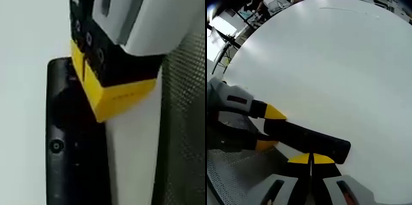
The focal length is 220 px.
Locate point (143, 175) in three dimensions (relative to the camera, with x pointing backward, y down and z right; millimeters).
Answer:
(-134, 46, 27)

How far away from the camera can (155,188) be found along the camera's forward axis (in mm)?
135

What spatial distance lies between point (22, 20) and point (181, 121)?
0.555 ft

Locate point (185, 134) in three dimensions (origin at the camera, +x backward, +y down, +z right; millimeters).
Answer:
(-151, 22, 60)

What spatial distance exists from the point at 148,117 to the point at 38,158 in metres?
0.080

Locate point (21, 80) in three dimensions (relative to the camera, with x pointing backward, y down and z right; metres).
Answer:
(-0.164, -0.018, -0.062)

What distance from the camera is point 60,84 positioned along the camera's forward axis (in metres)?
0.143

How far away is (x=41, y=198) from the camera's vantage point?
0.125m

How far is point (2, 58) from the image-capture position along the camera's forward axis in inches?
6.83

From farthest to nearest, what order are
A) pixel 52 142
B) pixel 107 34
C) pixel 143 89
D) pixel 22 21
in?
pixel 22 21 → pixel 52 142 → pixel 143 89 → pixel 107 34

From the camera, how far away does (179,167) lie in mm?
141

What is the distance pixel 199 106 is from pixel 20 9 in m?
0.190

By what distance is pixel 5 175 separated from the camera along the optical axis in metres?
0.130

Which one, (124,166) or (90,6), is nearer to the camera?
(90,6)

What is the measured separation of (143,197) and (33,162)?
2.91 inches

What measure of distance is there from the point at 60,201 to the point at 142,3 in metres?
0.107

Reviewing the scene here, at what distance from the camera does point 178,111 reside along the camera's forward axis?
16.2cm

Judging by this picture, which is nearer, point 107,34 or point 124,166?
point 107,34

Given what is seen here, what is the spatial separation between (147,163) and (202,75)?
0.264ft

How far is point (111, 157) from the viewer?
0.459ft

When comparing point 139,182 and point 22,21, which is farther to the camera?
point 22,21

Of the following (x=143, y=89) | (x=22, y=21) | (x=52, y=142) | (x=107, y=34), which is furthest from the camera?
(x=22, y=21)

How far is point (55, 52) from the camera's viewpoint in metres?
0.178
